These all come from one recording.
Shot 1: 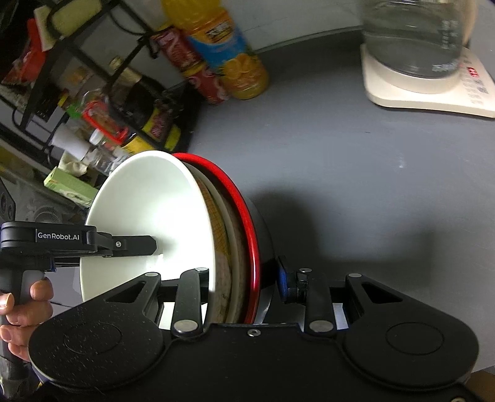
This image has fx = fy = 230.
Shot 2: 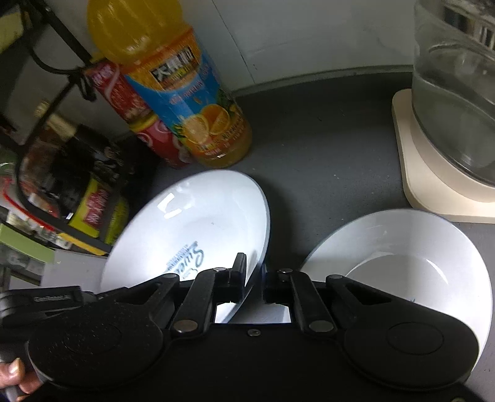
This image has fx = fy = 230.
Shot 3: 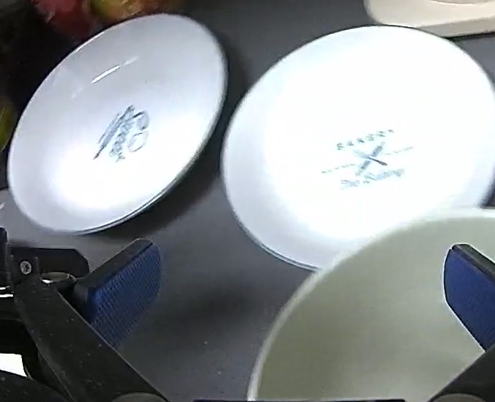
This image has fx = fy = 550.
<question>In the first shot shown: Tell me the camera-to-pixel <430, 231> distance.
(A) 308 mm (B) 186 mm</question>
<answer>B</answer>
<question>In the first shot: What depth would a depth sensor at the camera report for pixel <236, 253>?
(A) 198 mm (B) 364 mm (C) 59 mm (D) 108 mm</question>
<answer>D</answer>
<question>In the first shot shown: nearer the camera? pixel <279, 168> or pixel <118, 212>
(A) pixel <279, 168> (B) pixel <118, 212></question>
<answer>B</answer>
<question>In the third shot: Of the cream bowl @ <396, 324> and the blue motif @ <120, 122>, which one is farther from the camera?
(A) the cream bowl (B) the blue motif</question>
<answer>B</answer>
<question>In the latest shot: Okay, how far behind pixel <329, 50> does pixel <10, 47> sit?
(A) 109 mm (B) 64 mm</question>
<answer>A</answer>
